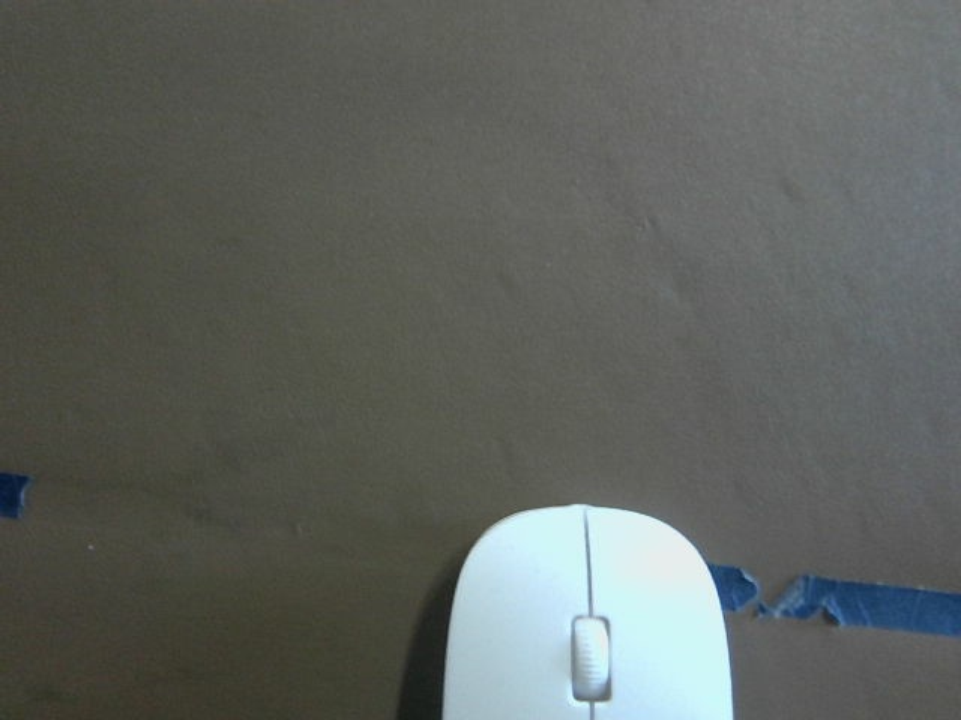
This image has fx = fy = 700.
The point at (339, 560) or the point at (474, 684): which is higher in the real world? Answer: the point at (474, 684)
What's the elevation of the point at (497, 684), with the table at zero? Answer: 2.1 centimetres
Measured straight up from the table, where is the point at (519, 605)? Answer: 1.8 centimetres
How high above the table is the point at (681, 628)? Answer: 1.9 centimetres
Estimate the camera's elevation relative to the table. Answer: 15.5 centimetres
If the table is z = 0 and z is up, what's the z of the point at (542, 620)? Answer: 1.9 centimetres
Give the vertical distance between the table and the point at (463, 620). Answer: 1.8 centimetres
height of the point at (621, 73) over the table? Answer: 0.0 centimetres
